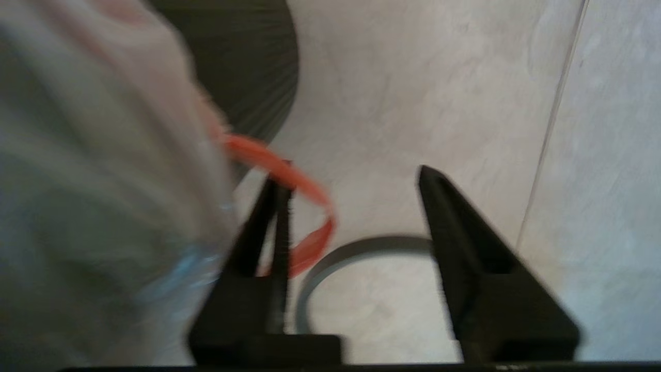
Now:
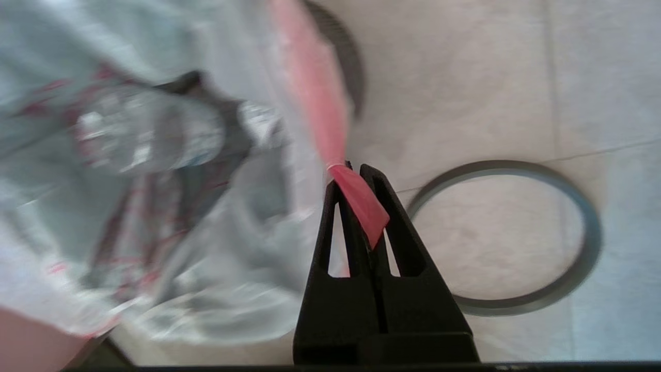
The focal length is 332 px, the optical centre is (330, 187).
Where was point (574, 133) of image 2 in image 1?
[542, 236]
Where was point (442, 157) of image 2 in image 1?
[376, 217]
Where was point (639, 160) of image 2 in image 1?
[599, 286]
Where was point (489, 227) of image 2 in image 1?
[409, 310]
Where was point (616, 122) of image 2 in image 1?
[593, 238]
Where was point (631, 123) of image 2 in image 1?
[609, 244]
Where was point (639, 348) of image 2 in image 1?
out of view
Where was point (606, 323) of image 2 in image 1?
out of view
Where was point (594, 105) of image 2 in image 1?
[578, 211]
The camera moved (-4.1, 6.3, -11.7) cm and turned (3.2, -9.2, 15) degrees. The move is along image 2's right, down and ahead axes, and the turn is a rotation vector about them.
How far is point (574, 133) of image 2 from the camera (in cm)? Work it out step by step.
In image 1: (542, 236)
Lens distortion: small
Without the rotation = (542, 236) rotated by (-3.2, 9.2, -15) degrees = (637, 190)
Disparity in x = 637 - 574 = 63 px
Pixels from centre = 637 - 330 = 307 px
Depth = (focal length * move right - pixels from centre * move ahead) / disparity = (332 * (-4.1) - 307 * (-11.7)) / 63 = (-1361.2 - (-3591.9)) / 63 = 2230.7 / 63 = 35.4 cm
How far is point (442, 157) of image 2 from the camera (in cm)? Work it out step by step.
In image 1: (376, 217)
Lens distortion: small
Without the rotation = (376, 217) rotated by (-3.2, 9.2, -15) degrees = (441, 216)
Disparity in y = 216 - 157 = 59 px
Pixels from centre = 216 - 187 = 29 px
Depth = (focal length * move down - pixels from centre * move ahead) / disparity = (332 * 6.3 - 29 * (-11.7)) / 59 = (2091.6 - (-339.3)) / 59 = 2430.9 / 59 = 41.2 cm
